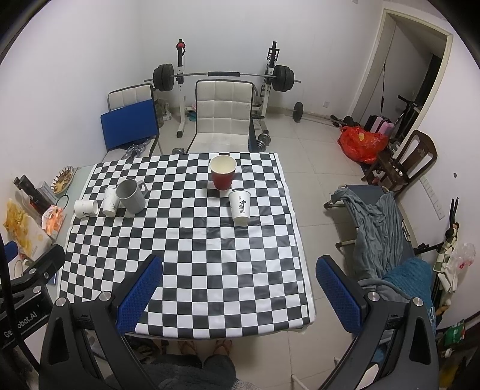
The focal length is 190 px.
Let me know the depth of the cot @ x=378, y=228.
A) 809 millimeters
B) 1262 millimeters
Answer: B) 1262 millimeters
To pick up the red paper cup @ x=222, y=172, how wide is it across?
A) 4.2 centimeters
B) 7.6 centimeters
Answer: B) 7.6 centimeters
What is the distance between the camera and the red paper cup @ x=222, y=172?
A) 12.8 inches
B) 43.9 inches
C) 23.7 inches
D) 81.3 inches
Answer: C) 23.7 inches
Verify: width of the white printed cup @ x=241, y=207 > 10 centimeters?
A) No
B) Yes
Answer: A) No
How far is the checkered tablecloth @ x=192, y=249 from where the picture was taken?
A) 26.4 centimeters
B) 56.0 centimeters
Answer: B) 56.0 centimeters
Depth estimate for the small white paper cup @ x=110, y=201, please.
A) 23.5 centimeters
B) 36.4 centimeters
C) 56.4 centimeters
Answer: C) 56.4 centimeters
